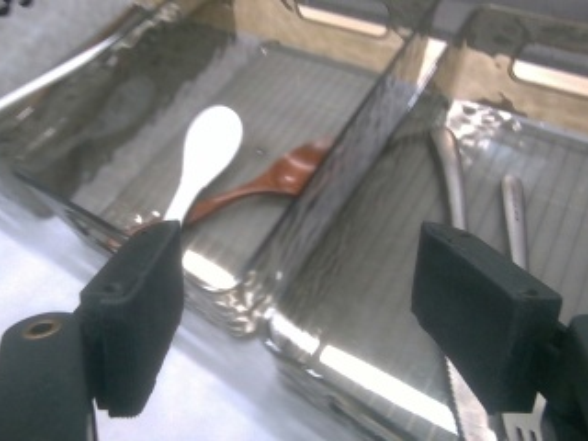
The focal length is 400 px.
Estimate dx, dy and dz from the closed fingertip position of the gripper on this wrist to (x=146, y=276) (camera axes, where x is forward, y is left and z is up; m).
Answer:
(-0.041, 0.027, -0.004)

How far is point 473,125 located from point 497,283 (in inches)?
10.68

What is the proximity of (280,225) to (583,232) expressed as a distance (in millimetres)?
201

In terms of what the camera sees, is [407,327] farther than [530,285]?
Yes

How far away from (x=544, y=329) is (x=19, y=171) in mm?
241

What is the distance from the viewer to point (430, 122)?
12.08 inches

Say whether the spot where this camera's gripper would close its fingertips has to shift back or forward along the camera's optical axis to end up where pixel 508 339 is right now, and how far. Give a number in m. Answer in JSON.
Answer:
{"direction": "back", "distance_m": 0.041}

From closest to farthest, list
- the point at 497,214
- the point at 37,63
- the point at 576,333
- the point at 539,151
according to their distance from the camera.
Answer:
the point at 576,333 → the point at 497,214 → the point at 539,151 → the point at 37,63

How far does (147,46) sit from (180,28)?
0.037m

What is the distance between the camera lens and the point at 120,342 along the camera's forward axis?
0.064 meters

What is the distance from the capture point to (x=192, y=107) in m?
0.330

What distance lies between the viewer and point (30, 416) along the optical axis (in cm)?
4.5

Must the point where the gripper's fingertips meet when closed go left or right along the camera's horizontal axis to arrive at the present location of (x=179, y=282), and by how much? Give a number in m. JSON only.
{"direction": "left", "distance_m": 0.027}

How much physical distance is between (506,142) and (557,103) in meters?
0.040

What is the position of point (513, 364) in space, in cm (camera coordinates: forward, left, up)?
(7.3, -3.8, -2.5)

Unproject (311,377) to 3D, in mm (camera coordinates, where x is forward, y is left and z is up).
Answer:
(148, -6, -58)

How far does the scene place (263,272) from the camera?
192 millimetres

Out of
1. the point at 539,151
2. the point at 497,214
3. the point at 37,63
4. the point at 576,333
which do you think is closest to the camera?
the point at 576,333

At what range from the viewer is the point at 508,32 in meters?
0.274

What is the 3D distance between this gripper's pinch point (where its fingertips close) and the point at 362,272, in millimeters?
145

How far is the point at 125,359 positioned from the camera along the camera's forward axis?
0.215 ft

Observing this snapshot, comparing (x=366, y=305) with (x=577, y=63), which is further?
(x=577, y=63)

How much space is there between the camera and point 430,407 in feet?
0.683

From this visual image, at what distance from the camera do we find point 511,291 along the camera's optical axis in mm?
72

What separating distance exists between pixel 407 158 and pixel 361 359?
0.492 ft

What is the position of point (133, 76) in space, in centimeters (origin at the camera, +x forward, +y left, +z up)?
(29.2, 12.1, 10.9)
